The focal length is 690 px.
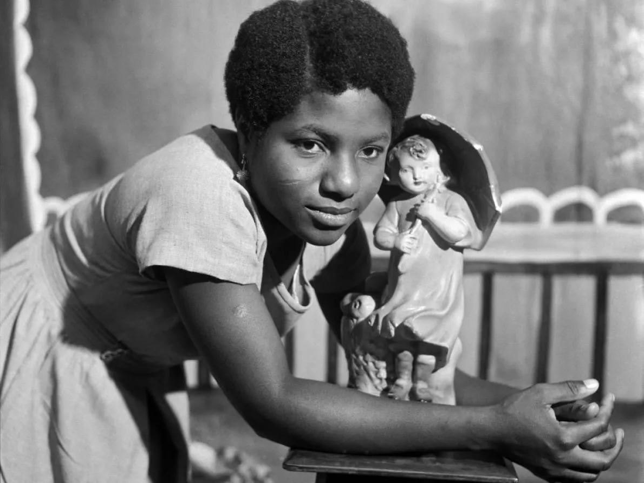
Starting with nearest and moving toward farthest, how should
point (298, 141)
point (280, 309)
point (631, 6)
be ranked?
point (298, 141) → point (280, 309) → point (631, 6)

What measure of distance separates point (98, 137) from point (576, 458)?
4.60ft

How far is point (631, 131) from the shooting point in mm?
1733

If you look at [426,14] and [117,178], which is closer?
[117,178]

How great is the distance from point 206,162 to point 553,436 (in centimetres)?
47

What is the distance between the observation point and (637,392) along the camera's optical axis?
184cm

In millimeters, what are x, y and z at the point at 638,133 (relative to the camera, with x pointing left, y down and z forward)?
(-799, -272, 1736)

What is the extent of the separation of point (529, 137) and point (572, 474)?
3.79 feet

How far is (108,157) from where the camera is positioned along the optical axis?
5.74 feet

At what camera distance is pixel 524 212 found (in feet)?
5.86

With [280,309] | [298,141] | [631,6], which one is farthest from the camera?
[631,6]

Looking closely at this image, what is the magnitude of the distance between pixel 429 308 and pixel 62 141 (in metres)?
1.25

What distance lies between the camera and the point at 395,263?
85 centimetres

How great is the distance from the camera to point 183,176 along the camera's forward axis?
0.75 metres

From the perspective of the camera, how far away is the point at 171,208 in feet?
2.42

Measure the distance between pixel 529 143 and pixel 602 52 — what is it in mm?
275

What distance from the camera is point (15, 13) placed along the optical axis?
168cm

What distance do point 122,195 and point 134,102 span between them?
37.9 inches

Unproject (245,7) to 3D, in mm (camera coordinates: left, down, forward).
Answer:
(188, -572, 1684)

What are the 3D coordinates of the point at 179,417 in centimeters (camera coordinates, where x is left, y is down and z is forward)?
(22, 27, 107)

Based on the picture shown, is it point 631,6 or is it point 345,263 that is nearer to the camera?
point 345,263

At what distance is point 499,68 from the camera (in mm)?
1704
